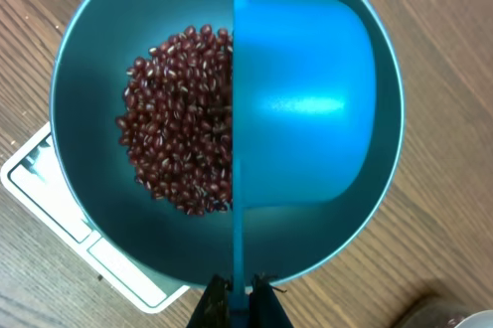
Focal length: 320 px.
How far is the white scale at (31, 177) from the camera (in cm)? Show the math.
Physical size ≈ 15.1 cm
Edge pixels: (21, 148), (159, 311)
Size in pixels = √((159 - 21)² + (311 - 148)²) = 214 px
Distance from the camera = focal length · physical size / size in pixels = 320 · 15.1 / 214 = 22.6 cm
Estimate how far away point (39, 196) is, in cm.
22.1
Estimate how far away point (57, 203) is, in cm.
22.3
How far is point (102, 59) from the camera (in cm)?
16.3
